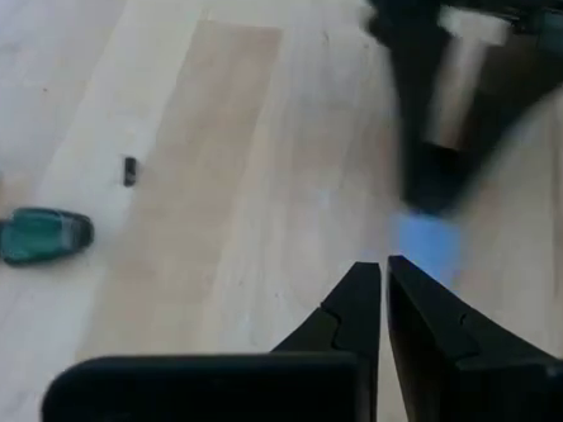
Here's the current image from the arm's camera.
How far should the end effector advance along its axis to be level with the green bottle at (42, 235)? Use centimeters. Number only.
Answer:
5.5
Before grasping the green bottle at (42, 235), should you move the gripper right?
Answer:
Nope.
